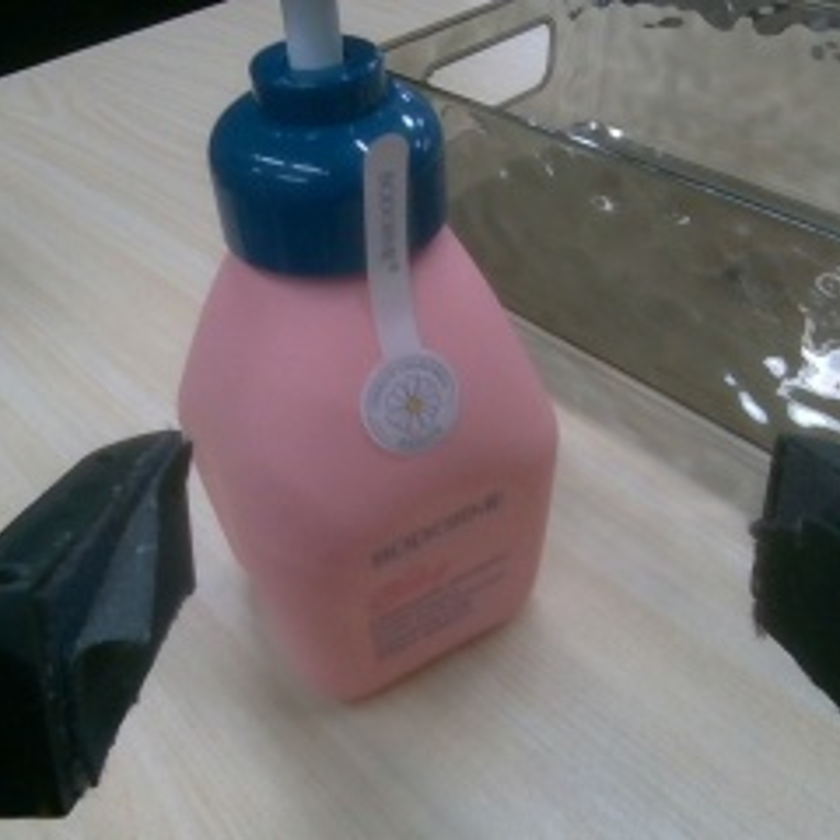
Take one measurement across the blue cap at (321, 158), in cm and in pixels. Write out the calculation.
Actual size: about 3.5 cm
Opposite edges: (211, 164), (442, 152)
Apparent size = sqrt((442 - 211)^2 + (164 - 152)^2) = 231 px
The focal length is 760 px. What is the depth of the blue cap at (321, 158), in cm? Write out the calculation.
Depth = focal length * actual size / apparent size = 760 * 3.5 / 231 = 11.5 cm
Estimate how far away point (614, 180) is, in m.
0.217
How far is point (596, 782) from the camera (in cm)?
17.2
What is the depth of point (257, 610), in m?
0.208
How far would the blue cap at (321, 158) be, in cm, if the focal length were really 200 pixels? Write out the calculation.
Depth = focal length * actual size / apparent size = 200 * 3.5 / 231 = 3.0 cm
